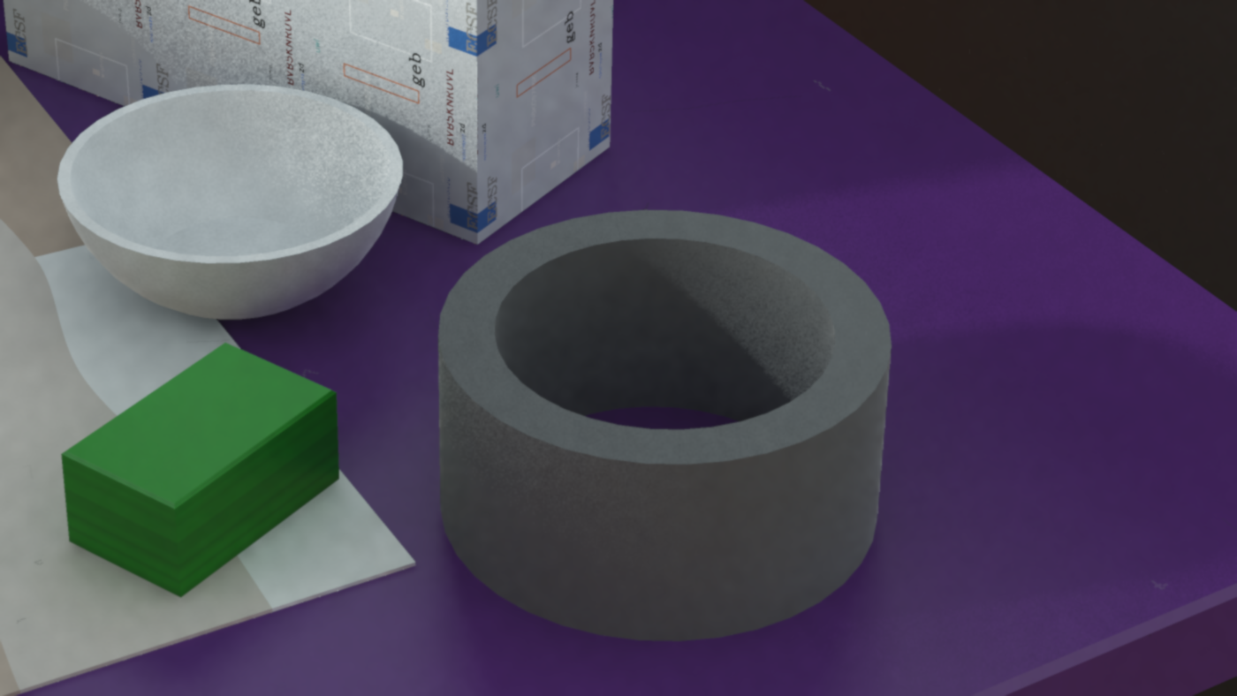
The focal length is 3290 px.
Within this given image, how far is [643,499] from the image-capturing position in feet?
2.29

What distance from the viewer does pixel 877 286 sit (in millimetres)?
837

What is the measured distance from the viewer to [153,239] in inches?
32.92

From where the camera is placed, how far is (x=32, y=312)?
32.17 inches

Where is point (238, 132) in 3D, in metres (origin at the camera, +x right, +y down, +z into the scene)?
(-0.098, -0.056, 0.850)

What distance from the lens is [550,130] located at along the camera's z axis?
85.9 cm

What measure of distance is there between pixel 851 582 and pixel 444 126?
0.574 feet

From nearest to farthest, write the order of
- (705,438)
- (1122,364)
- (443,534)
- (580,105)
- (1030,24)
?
(705,438) → (443,534) → (1122,364) → (580,105) → (1030,24)

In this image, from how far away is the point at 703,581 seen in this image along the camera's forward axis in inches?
27.95

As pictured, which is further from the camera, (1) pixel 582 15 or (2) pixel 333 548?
(1) pixel 582 15

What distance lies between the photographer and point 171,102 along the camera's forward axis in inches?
33.21

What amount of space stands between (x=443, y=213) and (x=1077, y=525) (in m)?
0.19

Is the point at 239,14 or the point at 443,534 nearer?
the point at 443,534

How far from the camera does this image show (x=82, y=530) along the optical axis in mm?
735

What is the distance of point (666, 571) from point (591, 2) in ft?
0.67

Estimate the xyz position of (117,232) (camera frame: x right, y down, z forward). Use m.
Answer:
(-0.126, -0.029, 0.828)

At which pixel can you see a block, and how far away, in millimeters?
(201, 468), 721 millimeters

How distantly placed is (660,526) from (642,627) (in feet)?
0.09
